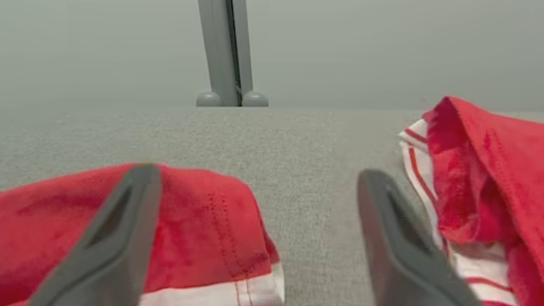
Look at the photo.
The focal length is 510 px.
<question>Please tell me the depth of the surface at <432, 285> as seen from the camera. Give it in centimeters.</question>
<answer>Depth: 7.7 cm.</answer>
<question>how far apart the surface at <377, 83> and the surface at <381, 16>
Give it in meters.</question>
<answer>About 0.096 m.</answer>
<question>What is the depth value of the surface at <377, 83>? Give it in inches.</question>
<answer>The surface at <377, 83> sits about 28.3 in away.</answer>
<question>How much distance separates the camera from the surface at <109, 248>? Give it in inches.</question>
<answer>It's roughly 3.3 in from the lens.</answer>
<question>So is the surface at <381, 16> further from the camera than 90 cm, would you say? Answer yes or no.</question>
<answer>no</answer>
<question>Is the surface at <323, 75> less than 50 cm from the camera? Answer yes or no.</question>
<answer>no</answer>
